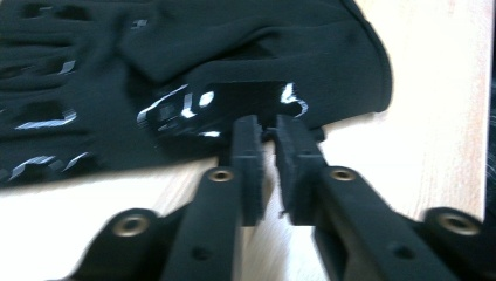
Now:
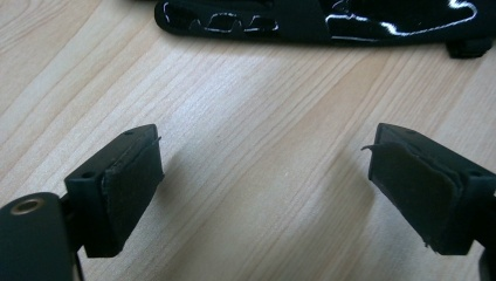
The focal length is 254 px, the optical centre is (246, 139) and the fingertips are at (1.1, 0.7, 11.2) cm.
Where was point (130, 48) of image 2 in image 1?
out of view
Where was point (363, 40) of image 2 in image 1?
[206, 149]
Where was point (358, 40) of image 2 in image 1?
[201, 150]
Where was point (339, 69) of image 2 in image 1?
[189, 182]
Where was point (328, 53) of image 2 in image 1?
[173, 170]
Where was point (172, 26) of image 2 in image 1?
out of view
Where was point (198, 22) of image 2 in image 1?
[5, 173]
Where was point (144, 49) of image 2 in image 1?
out of view
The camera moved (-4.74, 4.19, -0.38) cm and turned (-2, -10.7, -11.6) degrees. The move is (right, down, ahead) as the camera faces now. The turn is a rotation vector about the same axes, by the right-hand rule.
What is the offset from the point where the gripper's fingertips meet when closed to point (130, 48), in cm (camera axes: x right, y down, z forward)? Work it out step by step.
In image 1: out of view, so can't triangulate
Depth ≈ 12.0 cm
Right of the camera = (x - centre x) · depth / focal length = (130 - 246) · 12.0 / 254 = -5.5 cm
Down from the camera = (y - centre y) · depth / focal length = (48 - 139) · 12.0 / 254 = -4.3 cm
Offset = (right, down, depth) - fingertips = (-5.5, -4.3, 12.0) - (1.1, 0.7, 11.2) = (-6.6, -5.0, 0.8) cm
Between the fingers? no
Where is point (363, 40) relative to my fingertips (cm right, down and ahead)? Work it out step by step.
In image 1: (206, 149)
Lens distortion: small
Without the rotation = (206, 149) rotated by (2, 10.7, 11.6) degrees = (253, 137)
Disparity in x = 253 - 363 = -110 px
Pixels from centre = 253 - 246 = 7 px
Depth = (focal length · move right - pixels from centre · move ahead) / disparity = (254 · (-4.74) - 7 · (-0.38)) / (-110) = (-1203.96 - (-2.66)) / (-110) = -1201.3 / (-110) = 10.9 cm
Right of the camera = (x - centre x) · depth / focal length = (363 - 246) · 10.9 / 254 = 5.0 cm
Down from the camera = (y - centre y) · depth / focal length = (40 - 139) · 10.9 / 254 = -4.2 cm
Offset = (right, down, depth) - fingertips = (5.0, -4.2, 10.9) - (1.1, 0.7, 11.2) = (3.9, -4.9, -0.3) cm
Between the fingers? no
